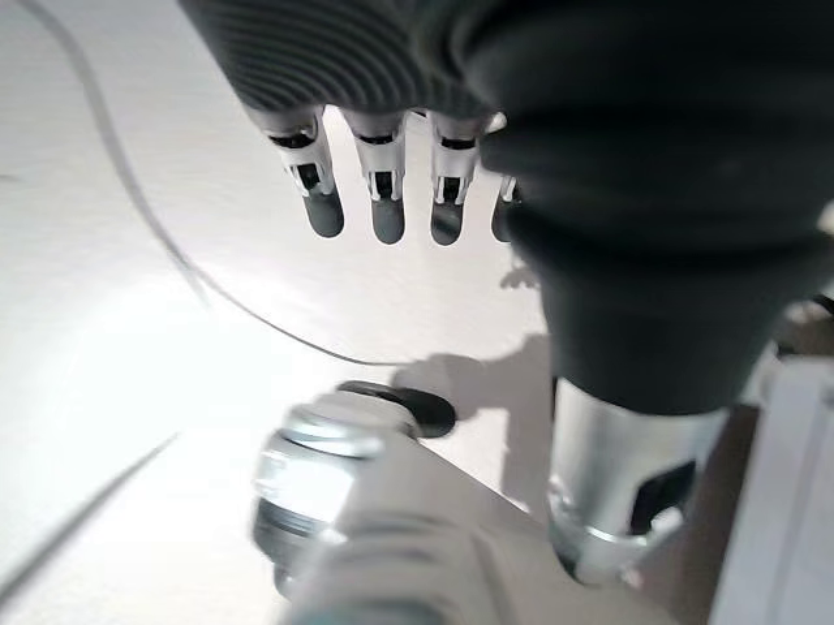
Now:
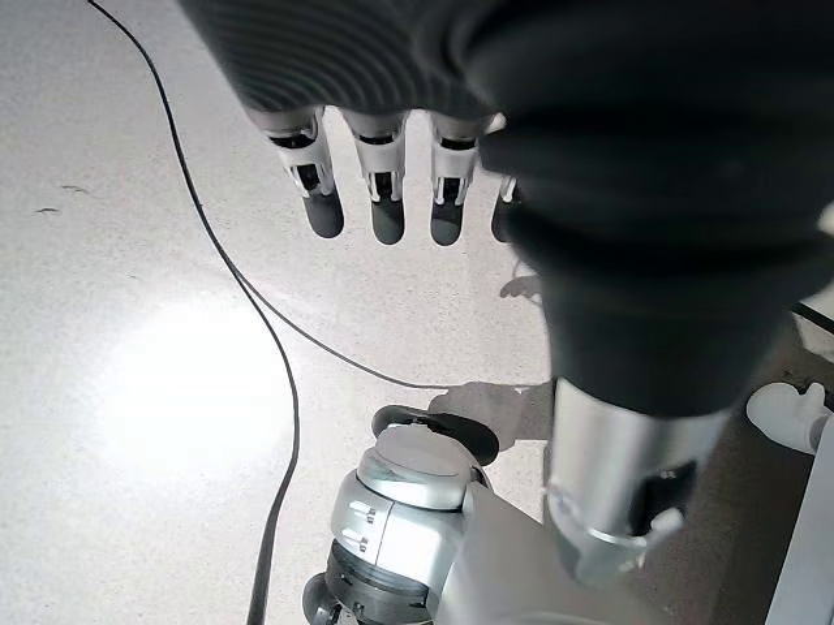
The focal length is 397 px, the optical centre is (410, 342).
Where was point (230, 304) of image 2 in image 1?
[174, 287]
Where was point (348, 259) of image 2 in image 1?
[296, 237]
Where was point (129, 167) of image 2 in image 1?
[62, 152]
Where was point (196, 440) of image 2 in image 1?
[147, 427]
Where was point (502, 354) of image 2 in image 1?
[457, 326]
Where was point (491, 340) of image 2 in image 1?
[446, 312]
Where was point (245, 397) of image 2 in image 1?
[196, 382]
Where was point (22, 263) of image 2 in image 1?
out of view
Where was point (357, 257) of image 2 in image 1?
[305, 234]
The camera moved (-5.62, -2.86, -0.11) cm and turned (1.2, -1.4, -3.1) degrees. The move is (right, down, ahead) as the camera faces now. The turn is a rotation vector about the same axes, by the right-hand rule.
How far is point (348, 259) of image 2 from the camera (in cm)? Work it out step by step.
Match in image 1: (296, 237)
Lens distortion: small
Without the rotation = (296, 237) rotated by (-1.2, 1.4, 3.1) degrees = (313, 241)
Disparity in x = 313 - 348 = -35 px
Pixels from centre = 313 - 410 = -97 px
Depth = (focal length * move right - pixels from centre * move ahead) / disparity = (397 * (-5.62) - (-97) * (-0.11)) / (-35) = (-2231.14 - 10.67) / (-35) = -2241.81 / (-35) = 64.1 cm
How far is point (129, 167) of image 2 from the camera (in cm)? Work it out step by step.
Match in image 1: (62, 152)
Lens distortion: small
Without the rotation = (62, 152) rotated by (-1.2, 1.4, 3.1) degrees = (92, 148)
Disparity in x = 92 - 129 = -37 px
Pixels from centre = 92 - 410 = -318 px
Depth = (focal length * move right - pixels from centre * move ahead) / disparity = (397 * (-5.62) - (-318) * (-0.11)) / (-37) = (-2231.14 - 34.98) / (-37) = -2266.12 / (-37) = 61.2 cm
